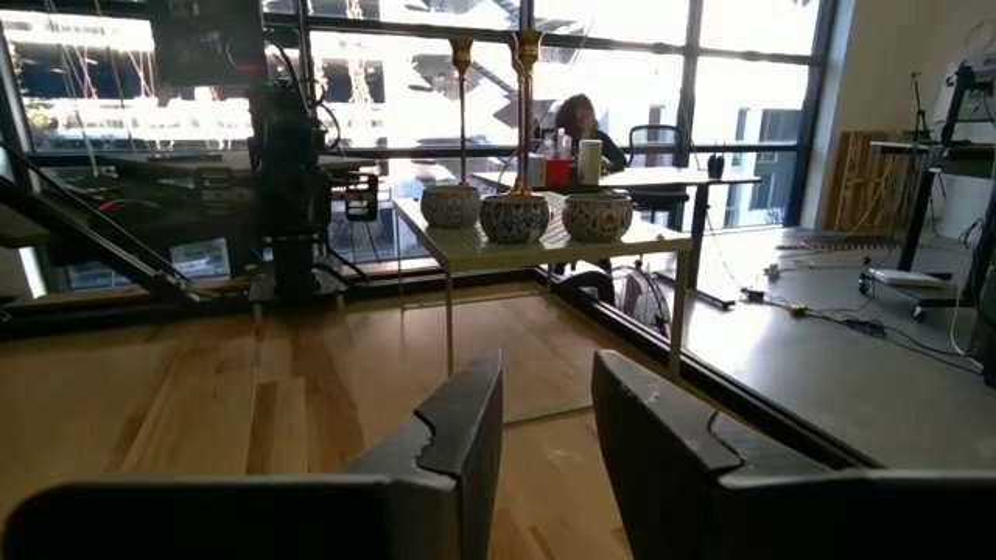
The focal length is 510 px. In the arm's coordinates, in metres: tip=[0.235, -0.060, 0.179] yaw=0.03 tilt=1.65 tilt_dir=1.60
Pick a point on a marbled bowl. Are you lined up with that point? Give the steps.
Marbled bowl: pixel (596, 215)
Where the gripper would land if lowered straight down: below the picture
Gap right in the picture ≈ 0.064 m
Gap up in the picture ≈ 0.326 m
Picture right, in the arm's axes = (cos(yaw), sin(yaw)) = (cos(0.03), sin(0.03)) = (1.000, 0.030)
Picture up, in the arm's axes = (-sin(yaw), cos(yaw)) = (-0.030, 1.000)
Move = gap right × picture right + gap up × picture up = 0.064 × (1.000, 0.030) + 0.326 × (-0.030, 1.000) = (0.054, 0.328) m
New position = tip + move = (0.235, -0.060) + (0.054, 0.328) = (0.289, 0.268) m
Distance to move = √(0.054² + 0.328²) = 0.332 m
Lined up (within 0.02 m)? 0.332 ≥ 0.02, so no
